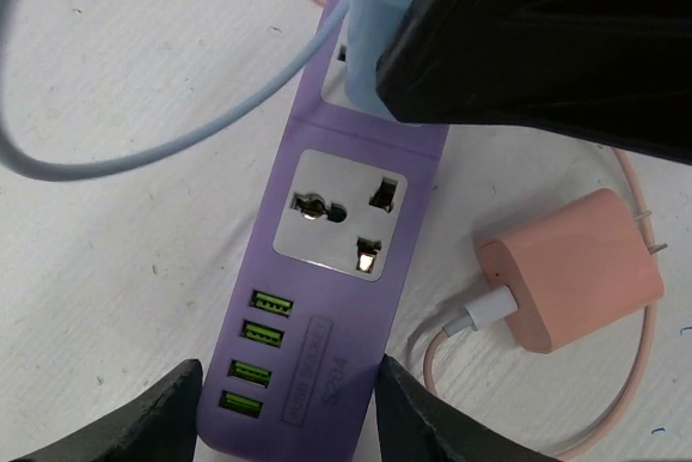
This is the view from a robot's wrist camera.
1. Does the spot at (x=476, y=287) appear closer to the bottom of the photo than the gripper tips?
No
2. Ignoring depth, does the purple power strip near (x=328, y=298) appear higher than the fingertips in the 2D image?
Yes
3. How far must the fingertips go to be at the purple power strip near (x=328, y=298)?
Around 1.0 inches
